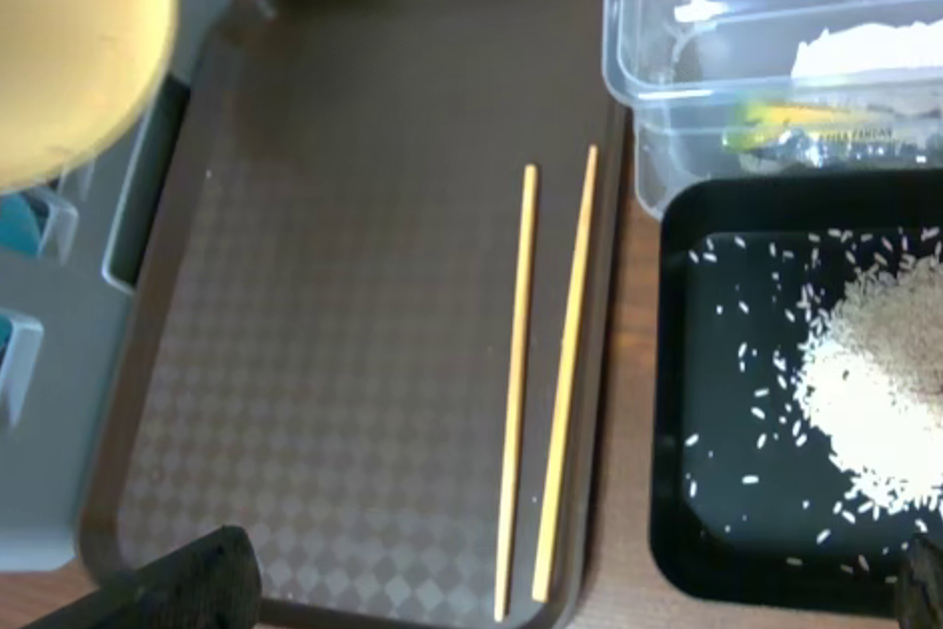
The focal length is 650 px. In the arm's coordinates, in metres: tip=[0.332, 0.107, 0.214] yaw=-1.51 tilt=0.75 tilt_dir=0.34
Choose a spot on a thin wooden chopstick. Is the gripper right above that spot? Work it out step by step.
Thin wooden chopstick: pixel (555, 475)
Where the gripper would land: (687, 561)
Gap right in the image ≈ -0.062 m
Gap up in the image ≈ 0.040 m
Image right, in the arm's axes = (cos(yaw), sin(yaw)) = (cos(-1.51), sin(-1.51)) = (0.061, -0.998)
Image up, in the arm's axes = (-sin(yaw), cos(yaw)) = (0.998, 0.061)
Move = gap right * image right + gap up * image up = -0.062 * (0.061, -0.998) + 0.040 * (0.998, 0.061) = (0.036, 0.064) m
Goal = tip + move = (0.332, 0.107) + (0.036, 0.064) = (0.368, 0.171) m
Distance to move = sqrt(0.036^2 + 0.064^2) = 0.073 m
Lined up (within 0.02 m)? 0.073 >= 0.02, so no
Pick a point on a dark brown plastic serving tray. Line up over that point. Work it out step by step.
Dark brown plastic serving tray: pixel (305, 427)
Where the gripper would land: (687, 561)
Gap right in the image ≈ -0.209 m
Gap up in the image ≈ 0.068 m
Image right, in the arm's axes = (cos(yaw), sin(yaw)) = (cos(-1.51), sin(-1.51)) = (0.061, -0.998)
Image up, in the arm's axes = (-sin(yaw), cos(yaw)) = (0.998, 0.061)
Move = gap right * image right + gap up * image up = -0.209 * (0.061, -0.998) + 0.068 * (0.998, 0.061) = (0.055, 0.213) m
Goal = tip + move = (0.332, 0.107) + (0.055, 0.213) = (0.387, 0.320) m
Distance to move = sqrt(0.055^2 + 0.213^2) = 0.220 m
Lined up already (within 0.02 m)? 0.220 >= 0.02, so no
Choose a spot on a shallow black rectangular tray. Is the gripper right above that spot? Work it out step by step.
Shallow black rectangular tray: pixel (731, 527)
Where the gripper would land: (687, 561)
Gap right in the image ≈ 0.020 m
Gap up in the image ≈ 0.015 m
Image right, in the arm's axes = (cos(yaw), sin(yaw)) = (cos(-1.51), sin(-1.51)) = (0.061, -0.998)
Image up, in the arm's axes = (-sin(yaw), cos(yaw)) = (0.998, 0.061)
Move = gap right * image right + gap up * image up = 0.020 * (0.061, -0.998) + 0.015 * (0.998, 0.061) = (0.016, -0.019) m
Goal = tip + move = (0.332, 0.107) + (0.016, -0.019) = (0.348, 0.088) m
Distance to move = sqrt(0.016^2 + (-0.019)^2) = 0.025 m
Lined up (within 0.02 m)? 0.025 >= 0.02, so no
